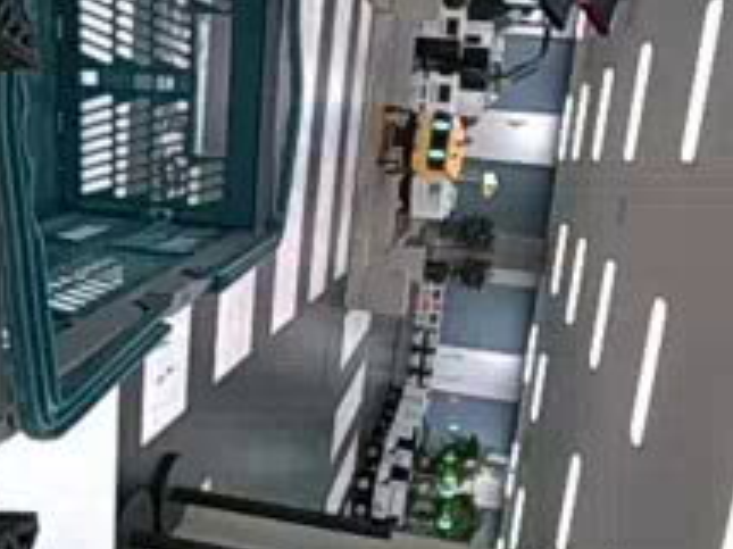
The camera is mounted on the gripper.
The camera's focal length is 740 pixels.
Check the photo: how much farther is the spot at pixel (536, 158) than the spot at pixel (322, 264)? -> Depth difference is 23.3 ft.
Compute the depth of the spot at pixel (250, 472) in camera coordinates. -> It's about 13.6 ft away.
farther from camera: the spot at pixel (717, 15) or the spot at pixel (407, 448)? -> Probably the spot at pixel (407, 448).
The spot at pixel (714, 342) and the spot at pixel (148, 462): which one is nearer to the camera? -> It looks like the spot at pixel (148, 462) is nearer.
